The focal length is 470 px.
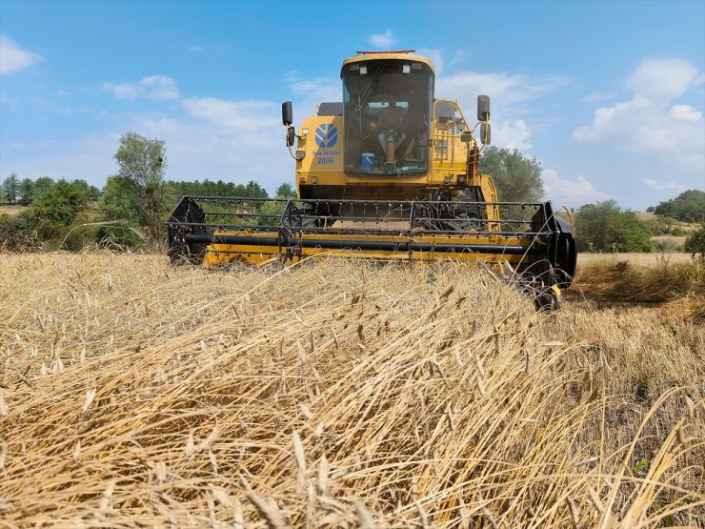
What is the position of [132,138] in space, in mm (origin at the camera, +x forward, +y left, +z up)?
(31578, 14687, 8411)

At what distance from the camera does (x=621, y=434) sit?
79.3 inches

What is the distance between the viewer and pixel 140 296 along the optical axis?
2.65 m

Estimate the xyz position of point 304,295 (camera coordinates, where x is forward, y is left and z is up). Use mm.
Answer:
(2799, 285, -186)

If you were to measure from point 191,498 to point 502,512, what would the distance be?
0.80 m

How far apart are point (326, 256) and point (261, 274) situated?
0.85 m

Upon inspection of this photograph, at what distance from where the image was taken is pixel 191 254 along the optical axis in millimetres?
5031

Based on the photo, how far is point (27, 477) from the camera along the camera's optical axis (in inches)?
42.0

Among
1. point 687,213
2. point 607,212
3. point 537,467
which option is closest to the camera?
point 537,467

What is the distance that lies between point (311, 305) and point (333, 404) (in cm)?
117

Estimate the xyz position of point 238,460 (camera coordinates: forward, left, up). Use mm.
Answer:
(1110, 268, -462)

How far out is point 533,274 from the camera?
459cm

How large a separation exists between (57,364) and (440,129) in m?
5.76

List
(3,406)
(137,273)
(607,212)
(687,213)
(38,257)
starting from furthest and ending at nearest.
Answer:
(687,213)
(607,212)
(38,257)
(137,273)
(3,406)

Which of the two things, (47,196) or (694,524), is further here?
(47,196)

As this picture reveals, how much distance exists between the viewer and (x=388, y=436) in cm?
136

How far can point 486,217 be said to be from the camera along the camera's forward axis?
5684 mm

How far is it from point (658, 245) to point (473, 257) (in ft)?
62.9

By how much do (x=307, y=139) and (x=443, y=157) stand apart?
1882 mm

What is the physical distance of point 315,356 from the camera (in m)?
1.65

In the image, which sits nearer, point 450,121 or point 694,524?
point 694,524

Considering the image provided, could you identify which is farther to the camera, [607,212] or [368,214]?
[607,212]

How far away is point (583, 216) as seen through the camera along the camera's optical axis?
2033cm
